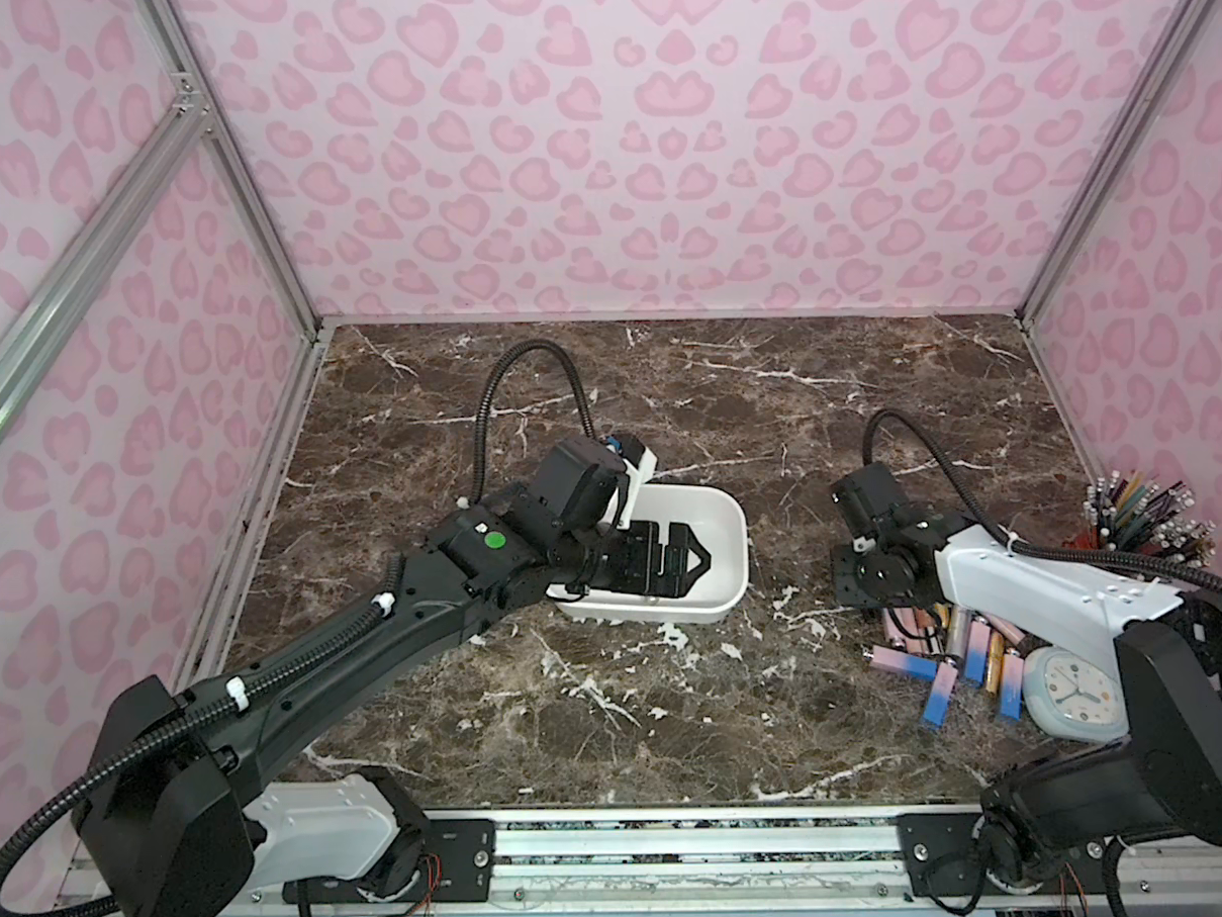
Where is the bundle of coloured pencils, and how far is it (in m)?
(1131, 495), 0.855 m
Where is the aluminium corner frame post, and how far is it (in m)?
(197, 83), 0.932 m
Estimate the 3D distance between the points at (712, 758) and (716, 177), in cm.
75.2
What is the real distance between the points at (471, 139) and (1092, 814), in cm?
98.7
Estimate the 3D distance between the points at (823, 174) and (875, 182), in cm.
8.0
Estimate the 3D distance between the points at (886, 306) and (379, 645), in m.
1.027
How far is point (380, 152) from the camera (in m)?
1.048
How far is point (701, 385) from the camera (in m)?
1.150
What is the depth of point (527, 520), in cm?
60.5
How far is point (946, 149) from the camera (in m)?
1.050
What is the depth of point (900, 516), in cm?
72.9
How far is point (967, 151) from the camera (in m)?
1.053
